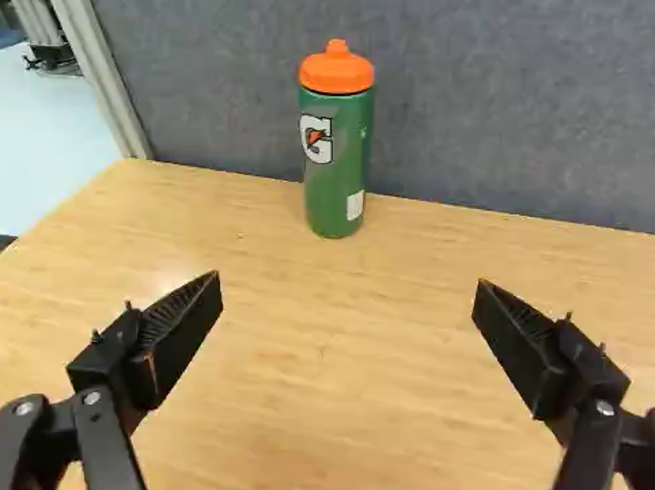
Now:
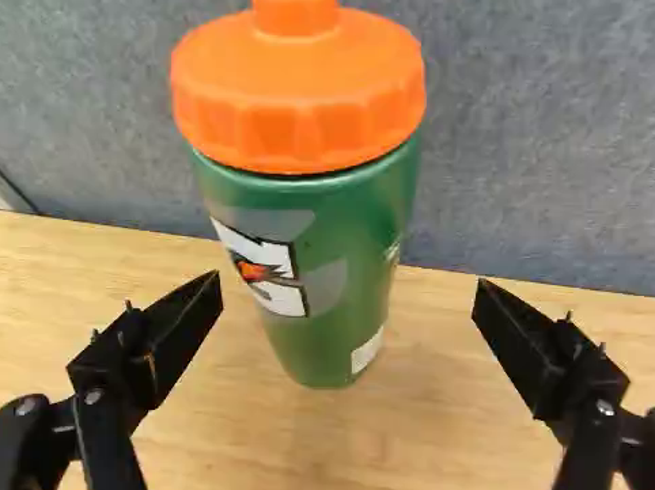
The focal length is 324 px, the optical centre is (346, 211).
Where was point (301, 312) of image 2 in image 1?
[329, 159]
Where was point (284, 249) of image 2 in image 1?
[329, 121]
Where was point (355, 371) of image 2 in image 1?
[350, 217]
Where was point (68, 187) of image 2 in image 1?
[186, 144]
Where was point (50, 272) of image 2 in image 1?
[179, 186]
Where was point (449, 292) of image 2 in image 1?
[404, 206]
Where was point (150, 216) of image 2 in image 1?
[231, 165]
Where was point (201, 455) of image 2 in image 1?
[271, 257]
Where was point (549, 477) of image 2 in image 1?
[442, 274]
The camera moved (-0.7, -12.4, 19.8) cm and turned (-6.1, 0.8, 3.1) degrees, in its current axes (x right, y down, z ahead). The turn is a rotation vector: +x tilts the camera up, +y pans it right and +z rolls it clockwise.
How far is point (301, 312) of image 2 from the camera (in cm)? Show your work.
Same point in image 1: (329, 159)
Lens distortion: small
Without the rotation = (329, 159) rotated by (6.1, -0.8, -3.1) degrees = (320, 124)
Disparity in y = 124 − 312 = -188 px
Pixels from centre = 124 − 211 = -87 px
Depth = (focal length × move down − pixels from centre × move ahead) / disparity = (324 × (-12.4) − (-87) × 19.8) / (-188) = (-4017.6 − (-1722.6)) / (-188) = -2295 / (-188) = 12.2 cm
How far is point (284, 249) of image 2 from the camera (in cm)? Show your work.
Same point in image 1: (329, 121)
Lens distortion: small
Without the rotation = (329, 121) rotated by (6.1, -0.8, -3.1) degrees = (318, 84)
Disparity in y = 84 − 249 = -165 px
Pixels from centre = 84 − 211 = -127 px
Depth = (focal length × move down − pixels from centre × move ahead) / disparity = (324 × (-12.4) − (-127) × 19.8) / (-165) = (-4017.6 − (-2514.6)) / (-165) = -1503 / (-165) = 9.1 cm
